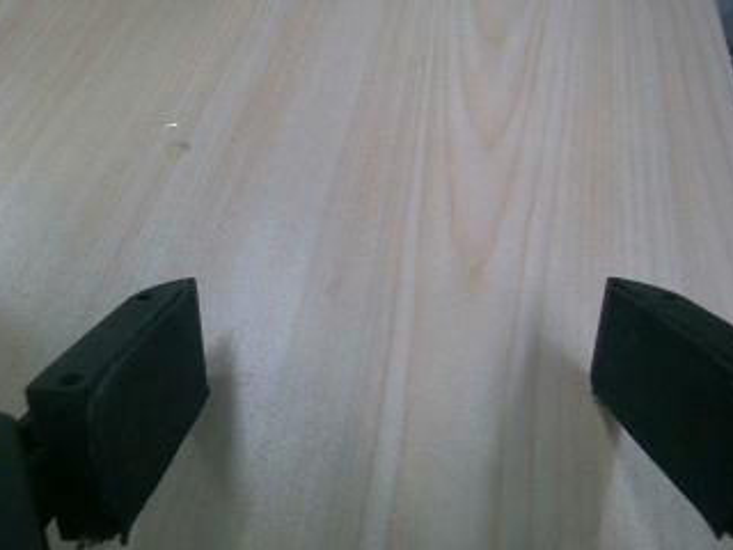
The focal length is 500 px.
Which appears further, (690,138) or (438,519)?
(690,138)

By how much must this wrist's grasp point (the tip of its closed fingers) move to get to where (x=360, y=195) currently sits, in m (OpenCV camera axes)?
(-0.007, -0.028, 0.012)

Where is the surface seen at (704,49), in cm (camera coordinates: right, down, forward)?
(10.6, -7.1, 15.9)

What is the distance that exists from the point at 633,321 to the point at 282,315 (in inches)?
2.66

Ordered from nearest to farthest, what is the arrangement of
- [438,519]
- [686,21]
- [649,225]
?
[438,519], [649,225], [686,21]

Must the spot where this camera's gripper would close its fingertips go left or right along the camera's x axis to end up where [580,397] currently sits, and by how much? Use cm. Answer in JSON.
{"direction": "right", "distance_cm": 3.8}

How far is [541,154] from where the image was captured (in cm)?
13.5

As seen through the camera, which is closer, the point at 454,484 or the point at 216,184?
the point at 454,484

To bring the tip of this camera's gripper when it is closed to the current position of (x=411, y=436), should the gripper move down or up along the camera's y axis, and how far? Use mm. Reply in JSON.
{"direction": "down", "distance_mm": 24}

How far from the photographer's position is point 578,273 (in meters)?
0.12

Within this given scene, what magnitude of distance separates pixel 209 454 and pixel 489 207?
86 millimetres

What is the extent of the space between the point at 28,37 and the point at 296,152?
9.8 cm

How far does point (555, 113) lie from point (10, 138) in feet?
0.50

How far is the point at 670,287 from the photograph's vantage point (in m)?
0.12

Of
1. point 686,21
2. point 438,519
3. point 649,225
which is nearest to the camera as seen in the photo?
point 438,519

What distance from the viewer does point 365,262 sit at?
117 mm

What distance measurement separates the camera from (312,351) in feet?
0.35

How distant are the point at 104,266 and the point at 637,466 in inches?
4.75

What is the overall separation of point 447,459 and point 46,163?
0.403 ft

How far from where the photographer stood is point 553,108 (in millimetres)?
144

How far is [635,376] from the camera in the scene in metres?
0.08

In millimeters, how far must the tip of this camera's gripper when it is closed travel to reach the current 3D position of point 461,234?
26

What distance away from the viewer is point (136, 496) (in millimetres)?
64

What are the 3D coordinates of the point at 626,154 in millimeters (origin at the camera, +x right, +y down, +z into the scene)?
(70, -33, 136)

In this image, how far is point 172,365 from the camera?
0.07m

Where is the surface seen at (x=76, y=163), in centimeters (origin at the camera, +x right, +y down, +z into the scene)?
(-7.6, -2.9, 12.8)
